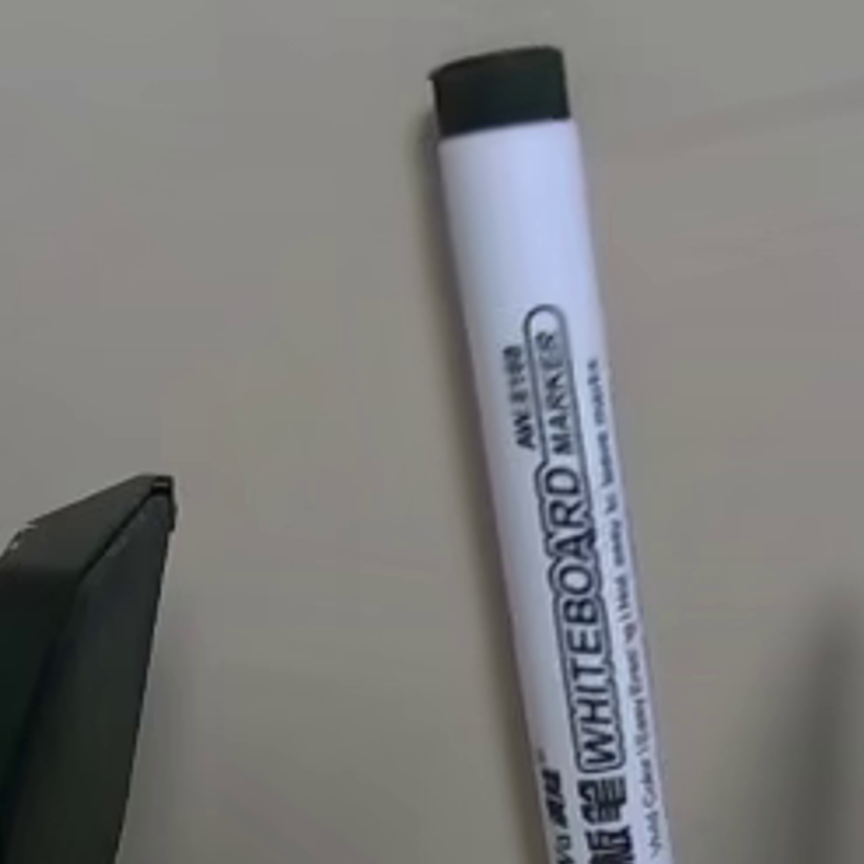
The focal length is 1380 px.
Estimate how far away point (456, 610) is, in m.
0.16
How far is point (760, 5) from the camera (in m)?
0.14
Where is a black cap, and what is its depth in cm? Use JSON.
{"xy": [498, 89], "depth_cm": 13.8}
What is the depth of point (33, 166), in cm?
16.1
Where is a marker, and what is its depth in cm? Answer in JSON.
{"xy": [515, 190], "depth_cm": 13.9}
